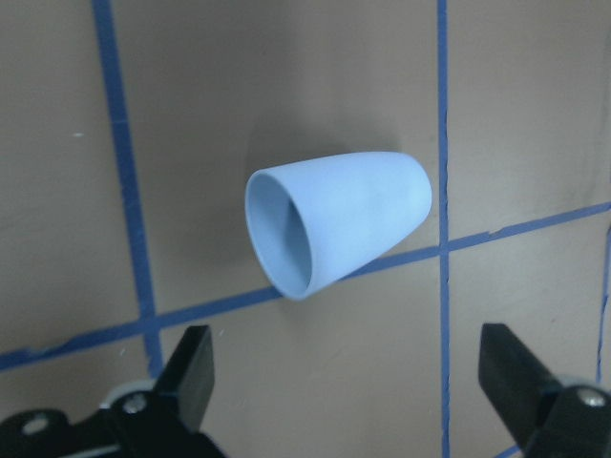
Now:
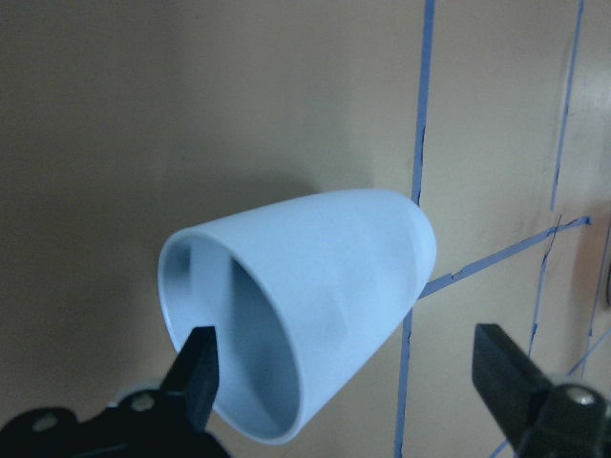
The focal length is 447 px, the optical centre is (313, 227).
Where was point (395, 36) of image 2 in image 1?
[412, 44]
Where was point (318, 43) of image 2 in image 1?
[347, 56]
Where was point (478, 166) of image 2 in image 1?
[509, 141]
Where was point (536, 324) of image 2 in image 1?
[606, 296]
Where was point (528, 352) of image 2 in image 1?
[598, 322]
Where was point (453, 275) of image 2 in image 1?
[491, 233]
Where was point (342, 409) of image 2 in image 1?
[385, 327]
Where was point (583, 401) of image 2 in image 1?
on the gripper
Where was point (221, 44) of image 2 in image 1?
[278, 64]
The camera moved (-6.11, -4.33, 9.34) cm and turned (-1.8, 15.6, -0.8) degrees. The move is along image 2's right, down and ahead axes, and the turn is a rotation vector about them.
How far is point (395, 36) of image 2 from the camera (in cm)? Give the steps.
Same point in image 1: (412, 44)
Lens distortion: small
Without the rotation = (412, 44) rotated by (1.8, -15.6, 0.8) degrees = (292, 32)
Shift in x = 292 - 395 = -103 px
Pixels from centre = 292 - 313 = -21 px
Depth = (focal length * move right - pixels from centre * move ahead) / shift = (447 * (-6.11) - (-21) * 9.34) / (-103) = (-2731.17 - (-196.14)) / (-103) = -2535.03 / (-103) = 24.6 cm
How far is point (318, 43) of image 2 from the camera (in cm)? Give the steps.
Same point in image 1: (347, 56)
Lens distortion: small
Without the rotation = (347, 56) rotated by (1.8, -15.6, 0.8) degrees = (226, 36)
Shift in x = 226 - 318 = -92 px
Pixels from centre = 226 - 313 = -87 px
Depth = (focal length * move right - pixels from centre * move ahead) / shift = (447 * (-6.11) - (-87) * 9.34) / (-92) = (-2731.17 - (-812.58)) / (-92) = -1918.59 / (-92) = 20.9 cm
